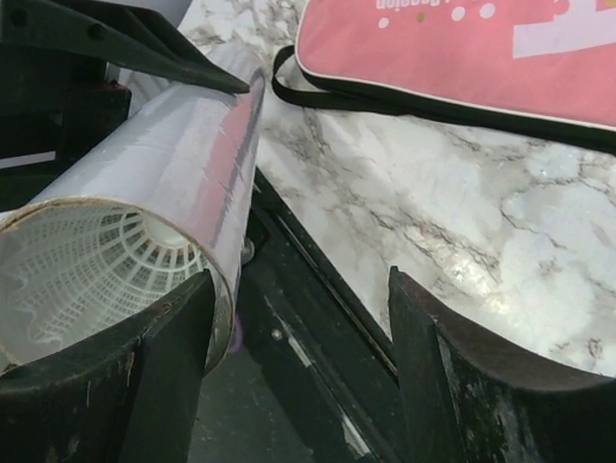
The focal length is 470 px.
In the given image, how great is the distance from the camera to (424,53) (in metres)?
0.397

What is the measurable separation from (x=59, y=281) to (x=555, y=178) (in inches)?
12.98

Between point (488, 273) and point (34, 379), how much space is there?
1.146 ft

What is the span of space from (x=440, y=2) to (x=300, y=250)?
266 millimetres

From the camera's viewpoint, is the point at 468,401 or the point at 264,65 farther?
the point at 264,65

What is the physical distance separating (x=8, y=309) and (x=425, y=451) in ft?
0.372

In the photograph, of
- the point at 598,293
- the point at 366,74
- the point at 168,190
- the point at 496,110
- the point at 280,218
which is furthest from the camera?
the point at 280,218

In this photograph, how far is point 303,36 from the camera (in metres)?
0.476

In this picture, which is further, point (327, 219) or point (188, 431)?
point (327, 219)

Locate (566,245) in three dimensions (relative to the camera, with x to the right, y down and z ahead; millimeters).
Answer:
(187, 10, 334)

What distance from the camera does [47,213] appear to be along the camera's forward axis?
131 mm

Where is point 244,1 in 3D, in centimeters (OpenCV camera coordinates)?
(-7.8, -28.3, 57.2)

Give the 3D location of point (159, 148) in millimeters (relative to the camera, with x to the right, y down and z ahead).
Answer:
(-51, -29, 163)

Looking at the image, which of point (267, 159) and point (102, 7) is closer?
point (102, 7)

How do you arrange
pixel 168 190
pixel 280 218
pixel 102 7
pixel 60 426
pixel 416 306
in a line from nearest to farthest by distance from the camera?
pixel 60 426
pixel 416 306
pixel 168 190
pixel 102 7
pixel 280 218

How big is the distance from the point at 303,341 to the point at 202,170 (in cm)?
34.7

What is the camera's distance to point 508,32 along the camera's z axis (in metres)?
0.350

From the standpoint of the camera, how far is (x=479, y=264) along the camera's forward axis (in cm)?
37.3

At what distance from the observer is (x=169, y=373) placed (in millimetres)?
103

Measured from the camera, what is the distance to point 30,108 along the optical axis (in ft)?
0.788

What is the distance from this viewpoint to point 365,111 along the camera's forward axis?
45.0 cm

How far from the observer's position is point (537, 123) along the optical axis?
13.33 inches

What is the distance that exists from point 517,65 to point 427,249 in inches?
6.37
